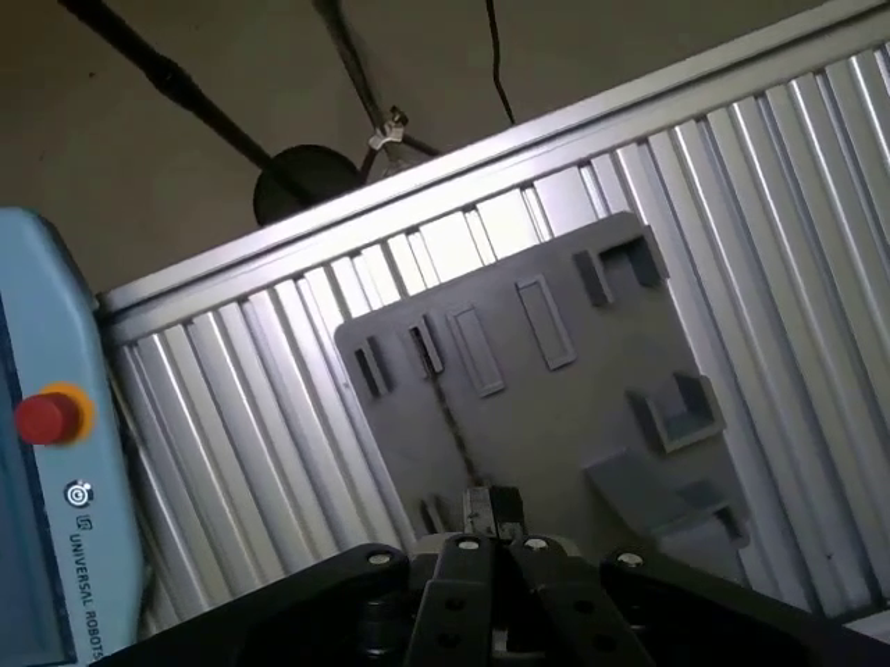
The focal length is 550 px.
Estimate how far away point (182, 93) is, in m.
0.621
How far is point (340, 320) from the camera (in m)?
0.358
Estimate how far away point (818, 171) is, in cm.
35.0
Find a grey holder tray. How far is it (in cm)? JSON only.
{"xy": [554, 348], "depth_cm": 34.2}
